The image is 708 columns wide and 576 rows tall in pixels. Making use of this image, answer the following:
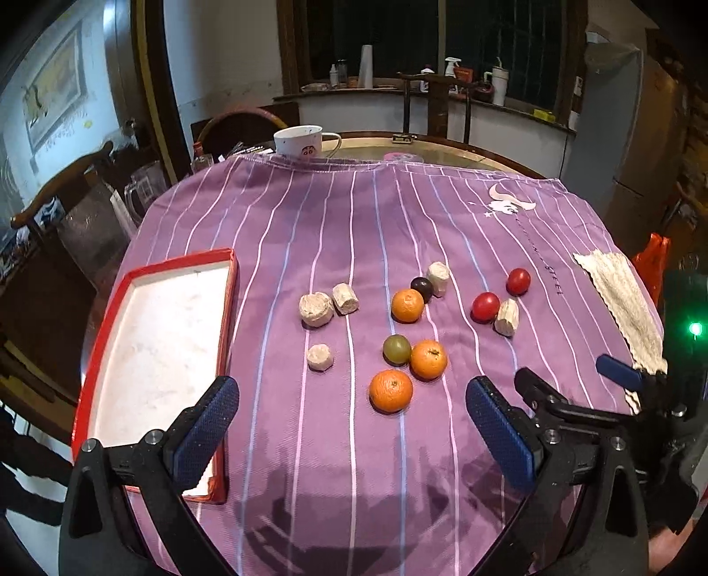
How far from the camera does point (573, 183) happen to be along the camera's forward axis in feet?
4.108

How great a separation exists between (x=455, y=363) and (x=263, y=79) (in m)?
1.810

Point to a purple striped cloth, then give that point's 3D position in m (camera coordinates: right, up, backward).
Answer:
[336, 231], at (-0.024, 0.100, -0.397)

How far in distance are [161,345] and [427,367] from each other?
0.298 m

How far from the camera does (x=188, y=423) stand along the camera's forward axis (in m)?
0.072

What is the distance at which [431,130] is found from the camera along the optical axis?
1268mm

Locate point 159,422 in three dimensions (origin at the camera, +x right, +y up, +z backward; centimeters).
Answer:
(-19.6, -12.6, -20.3)

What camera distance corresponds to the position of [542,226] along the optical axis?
0.412 meters

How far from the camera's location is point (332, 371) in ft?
0.816

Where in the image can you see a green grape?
[397,349]

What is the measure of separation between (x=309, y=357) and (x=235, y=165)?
1.395 ft

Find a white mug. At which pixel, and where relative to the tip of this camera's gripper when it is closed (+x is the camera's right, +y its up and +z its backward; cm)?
(298, 141), offset (-10.8, 34.1, -33.3)

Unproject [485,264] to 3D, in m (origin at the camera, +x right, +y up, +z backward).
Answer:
(0.183, 0.047, -0.343)

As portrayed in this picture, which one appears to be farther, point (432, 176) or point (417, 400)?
point (432, 176)

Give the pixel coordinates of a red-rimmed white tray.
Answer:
(227, 306)

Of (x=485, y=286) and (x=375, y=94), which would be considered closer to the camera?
(x=485, y=286)

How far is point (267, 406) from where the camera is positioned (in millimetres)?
223

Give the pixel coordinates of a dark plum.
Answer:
(421,288)

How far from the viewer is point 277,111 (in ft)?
4.433

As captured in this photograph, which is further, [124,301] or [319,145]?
[319,145]

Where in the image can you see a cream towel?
[629,297]

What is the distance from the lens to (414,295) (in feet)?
0.894

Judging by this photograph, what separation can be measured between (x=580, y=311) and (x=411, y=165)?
452 mm
